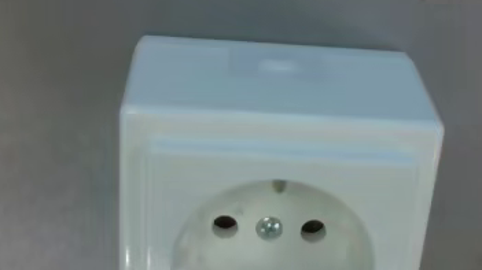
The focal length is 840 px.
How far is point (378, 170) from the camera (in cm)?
15.7
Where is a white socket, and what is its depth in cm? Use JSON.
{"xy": [247, 132], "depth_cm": 15.4}
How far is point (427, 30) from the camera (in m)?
0.196
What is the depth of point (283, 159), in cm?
15.4
